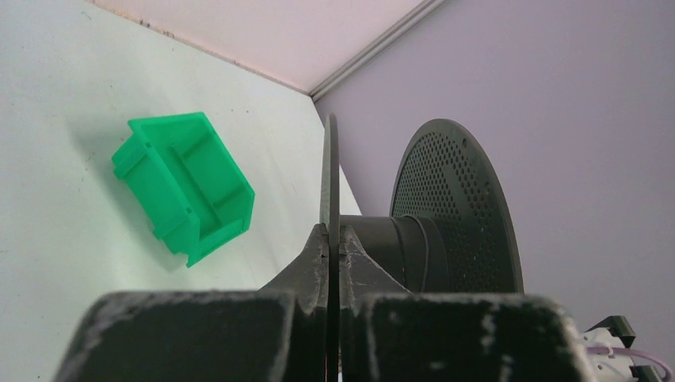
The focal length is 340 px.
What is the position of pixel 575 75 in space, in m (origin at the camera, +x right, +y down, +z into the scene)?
(0.501, -0.247, 0.720)

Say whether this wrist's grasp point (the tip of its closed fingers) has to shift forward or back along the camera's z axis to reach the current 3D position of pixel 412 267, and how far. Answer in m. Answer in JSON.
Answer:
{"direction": "forward", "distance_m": 0.020}

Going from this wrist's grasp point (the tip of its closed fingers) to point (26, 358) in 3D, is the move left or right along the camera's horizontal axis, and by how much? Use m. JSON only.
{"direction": "left", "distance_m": 0.264}

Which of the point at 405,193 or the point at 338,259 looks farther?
the point at 405,193

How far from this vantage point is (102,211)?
0.39 meters

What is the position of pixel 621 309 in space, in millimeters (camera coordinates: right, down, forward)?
(566, 239, 683)

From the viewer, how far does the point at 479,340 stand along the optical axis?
3.2cm

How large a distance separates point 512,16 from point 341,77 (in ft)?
1.49

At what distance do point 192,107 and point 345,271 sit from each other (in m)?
0.59

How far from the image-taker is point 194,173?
51.4cm

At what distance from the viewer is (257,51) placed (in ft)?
2.61

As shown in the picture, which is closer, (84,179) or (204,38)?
(84,179)

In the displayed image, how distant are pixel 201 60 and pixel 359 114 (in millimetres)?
458

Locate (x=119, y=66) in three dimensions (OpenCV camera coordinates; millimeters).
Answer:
(-332, -188, 511)

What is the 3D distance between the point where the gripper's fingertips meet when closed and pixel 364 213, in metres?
0.83

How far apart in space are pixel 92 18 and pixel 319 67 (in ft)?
1.79

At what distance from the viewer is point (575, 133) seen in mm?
721

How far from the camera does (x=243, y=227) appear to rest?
504mm

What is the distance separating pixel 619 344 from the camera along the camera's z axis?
43.1 centimetres

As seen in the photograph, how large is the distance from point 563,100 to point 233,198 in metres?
0.71

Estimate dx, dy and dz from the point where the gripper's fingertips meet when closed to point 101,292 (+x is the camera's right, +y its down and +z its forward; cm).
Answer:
(-24.7, 8.6, 20.4)

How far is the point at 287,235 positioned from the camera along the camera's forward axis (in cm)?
63.6

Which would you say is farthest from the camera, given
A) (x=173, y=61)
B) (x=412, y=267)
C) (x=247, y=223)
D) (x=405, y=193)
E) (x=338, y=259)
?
(x=173, y=61)

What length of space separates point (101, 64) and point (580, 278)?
954 millimetres

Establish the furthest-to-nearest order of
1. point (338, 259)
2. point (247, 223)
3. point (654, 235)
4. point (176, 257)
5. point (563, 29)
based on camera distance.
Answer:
point (563, 29), point (654, 235), point (247, 223), point (176, 257), point (338, 259)

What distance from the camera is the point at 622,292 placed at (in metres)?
0.68

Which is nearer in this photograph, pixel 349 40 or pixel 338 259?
pixel 338 259
